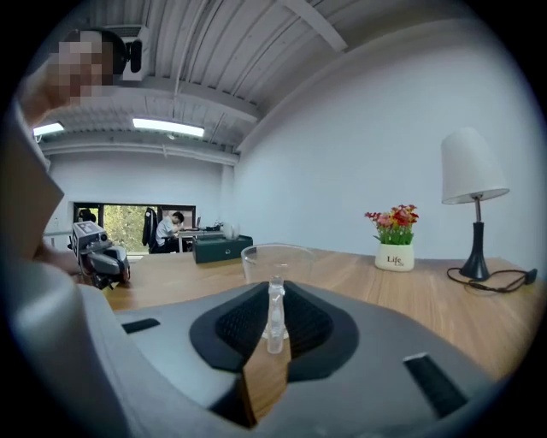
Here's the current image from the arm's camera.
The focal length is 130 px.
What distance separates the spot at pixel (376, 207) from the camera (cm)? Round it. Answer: about 80 centimeters
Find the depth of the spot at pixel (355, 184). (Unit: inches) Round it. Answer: about 37 inches
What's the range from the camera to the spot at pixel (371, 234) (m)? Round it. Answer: about 0.84 meters
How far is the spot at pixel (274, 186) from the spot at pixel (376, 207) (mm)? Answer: about 1293 millimeters
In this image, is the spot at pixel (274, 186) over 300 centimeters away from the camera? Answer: nope
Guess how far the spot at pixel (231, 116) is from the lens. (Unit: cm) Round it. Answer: about 212 centimeters
